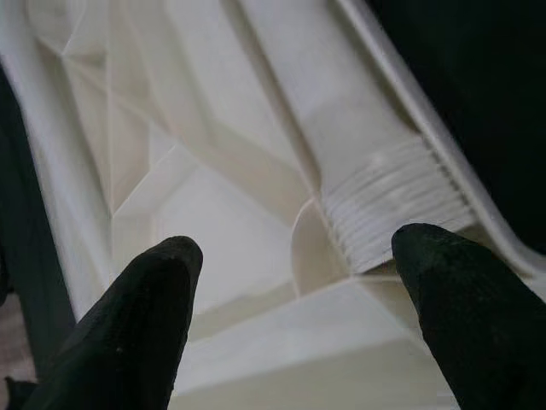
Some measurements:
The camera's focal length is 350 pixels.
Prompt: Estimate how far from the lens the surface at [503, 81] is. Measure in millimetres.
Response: 137 millimeters

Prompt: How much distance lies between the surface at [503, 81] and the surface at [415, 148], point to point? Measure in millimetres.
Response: 52 millimeters

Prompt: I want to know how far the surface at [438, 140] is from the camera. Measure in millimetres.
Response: 122 millimeters

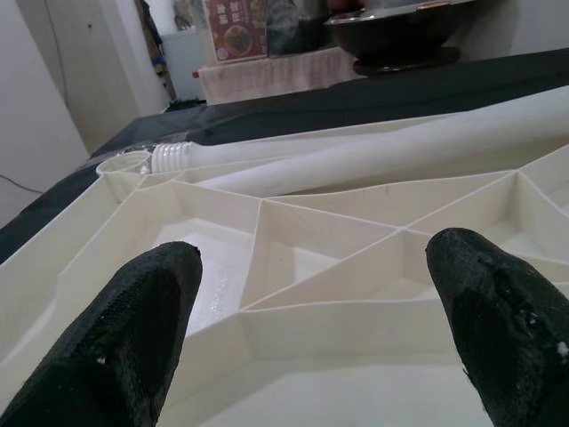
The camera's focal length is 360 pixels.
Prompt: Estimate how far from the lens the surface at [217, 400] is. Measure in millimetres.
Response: 155 millimeters

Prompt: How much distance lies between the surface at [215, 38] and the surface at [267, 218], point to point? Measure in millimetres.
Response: 1064 millimeters

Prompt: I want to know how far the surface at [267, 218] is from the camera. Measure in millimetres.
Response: 250 millimeters

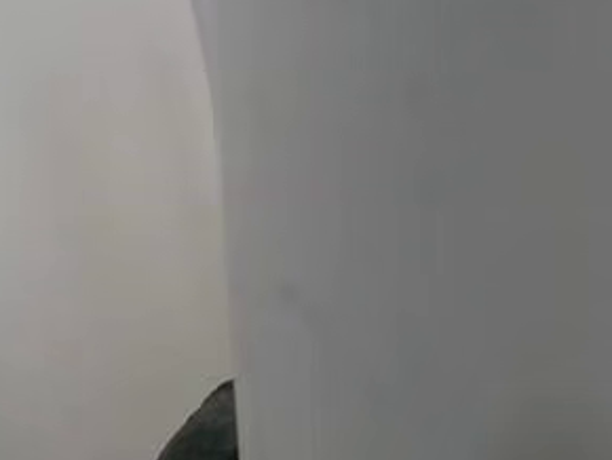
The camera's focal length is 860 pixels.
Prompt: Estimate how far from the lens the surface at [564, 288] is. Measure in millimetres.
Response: 54 millimeters

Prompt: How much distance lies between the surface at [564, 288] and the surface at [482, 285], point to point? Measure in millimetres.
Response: 5 millimeters

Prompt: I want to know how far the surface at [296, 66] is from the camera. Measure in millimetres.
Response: 54 millimeters

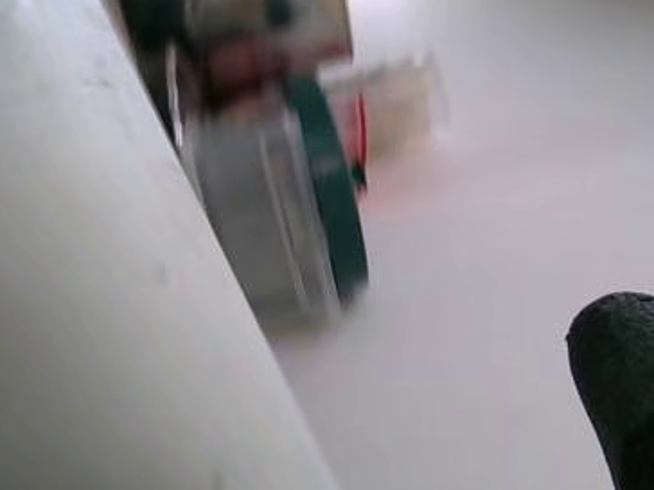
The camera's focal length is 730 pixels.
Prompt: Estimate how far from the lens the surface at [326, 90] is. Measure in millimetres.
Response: 944 millimeters

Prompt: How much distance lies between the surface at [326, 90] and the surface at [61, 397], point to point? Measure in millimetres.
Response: 904 millimeters

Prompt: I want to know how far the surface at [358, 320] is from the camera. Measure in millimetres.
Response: 961 millimeters

